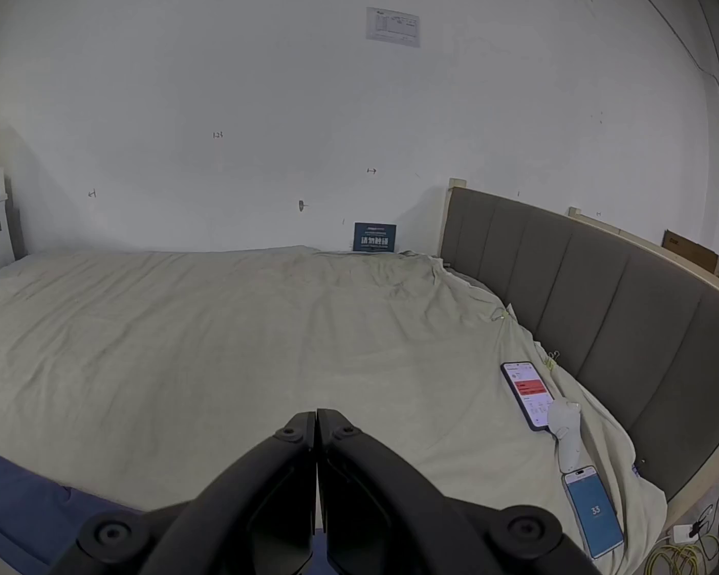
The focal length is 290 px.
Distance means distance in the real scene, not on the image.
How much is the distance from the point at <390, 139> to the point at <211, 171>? About 0.720 m
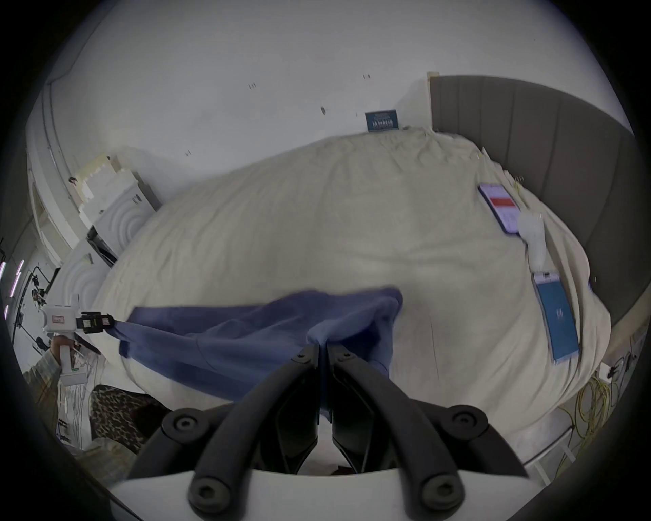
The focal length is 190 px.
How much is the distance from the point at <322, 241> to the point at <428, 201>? About 0.241 m
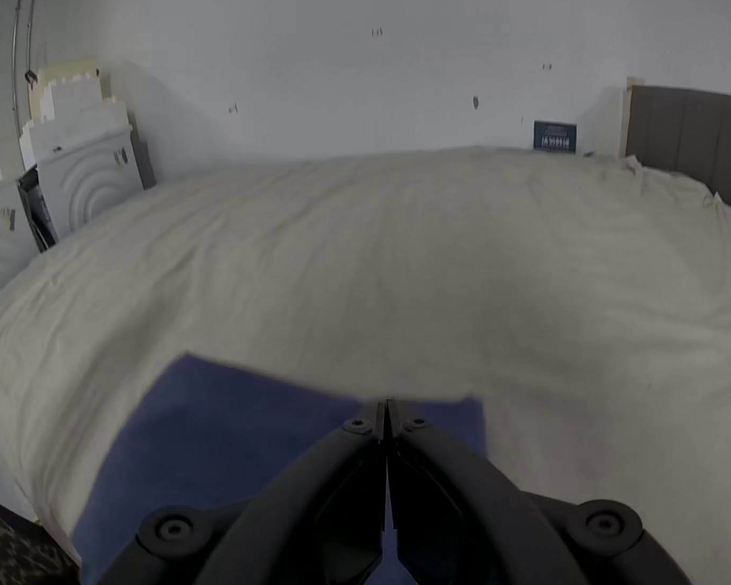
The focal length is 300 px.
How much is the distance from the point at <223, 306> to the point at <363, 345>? About 0.167 m
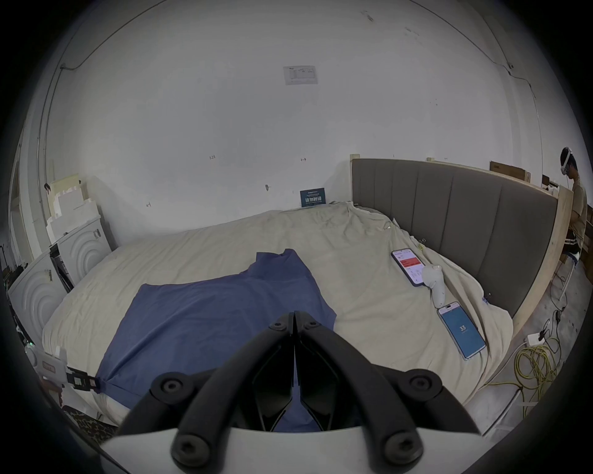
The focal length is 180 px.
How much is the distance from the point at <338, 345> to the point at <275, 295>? About 0.399 m
